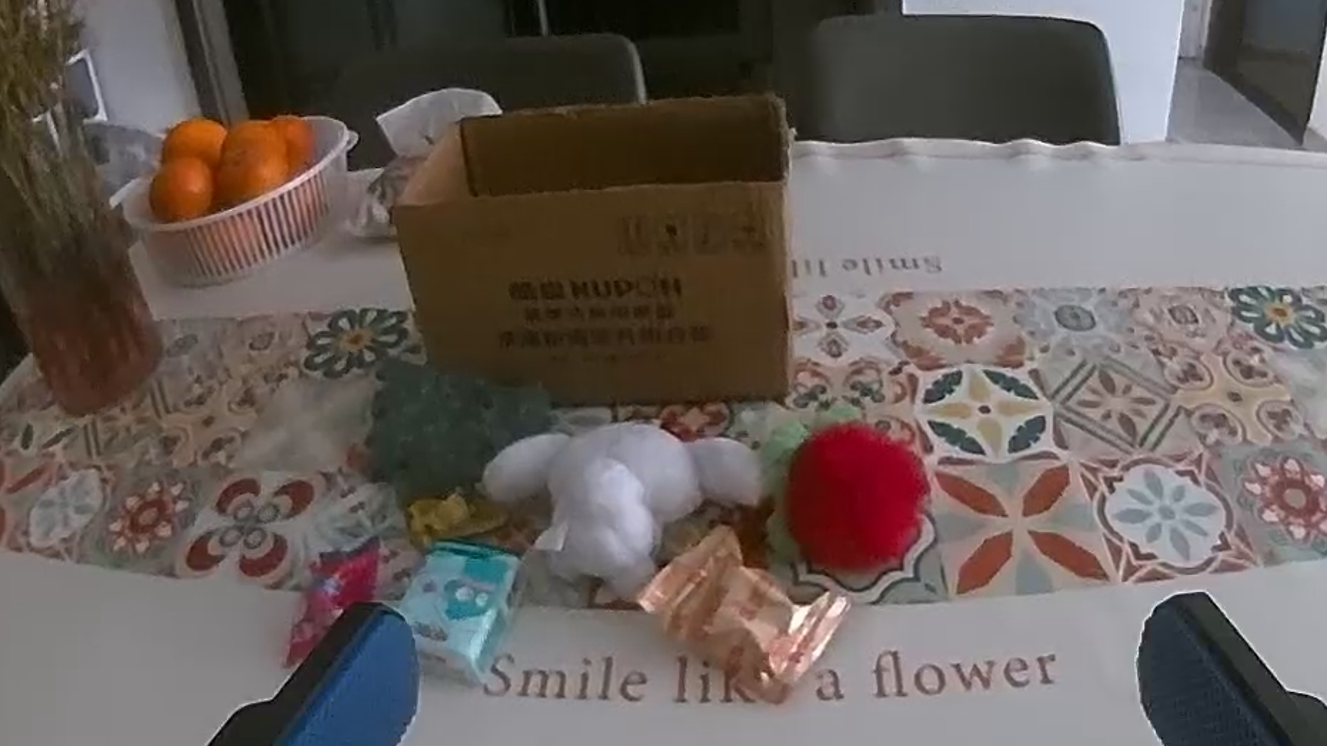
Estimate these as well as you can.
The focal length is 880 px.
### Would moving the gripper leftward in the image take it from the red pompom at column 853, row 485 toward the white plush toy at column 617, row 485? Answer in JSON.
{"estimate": "yes"}

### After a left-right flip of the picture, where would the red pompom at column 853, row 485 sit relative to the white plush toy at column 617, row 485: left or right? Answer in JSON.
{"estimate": "left"}

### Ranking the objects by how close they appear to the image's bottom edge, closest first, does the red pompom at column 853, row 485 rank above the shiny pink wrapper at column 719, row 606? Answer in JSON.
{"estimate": "no"}

